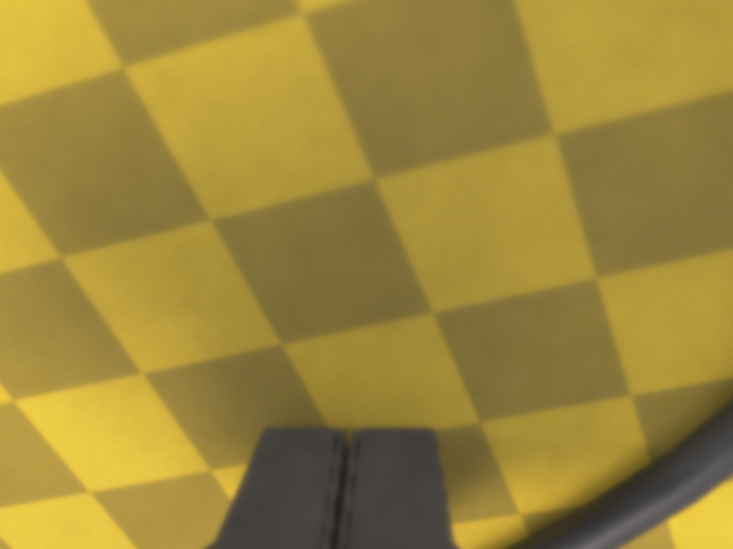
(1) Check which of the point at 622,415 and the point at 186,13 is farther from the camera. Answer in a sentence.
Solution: The point at 622,415 is more distant.
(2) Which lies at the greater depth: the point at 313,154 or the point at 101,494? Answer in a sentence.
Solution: I think the point at 101,494.
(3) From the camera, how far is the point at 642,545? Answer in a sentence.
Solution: The point at 642,545 sits about 12.4 cm away.
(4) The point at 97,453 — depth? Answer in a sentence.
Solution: I'd estimate 12.4 cm.
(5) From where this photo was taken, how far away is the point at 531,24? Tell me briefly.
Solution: Estimated at 7.7 cm.
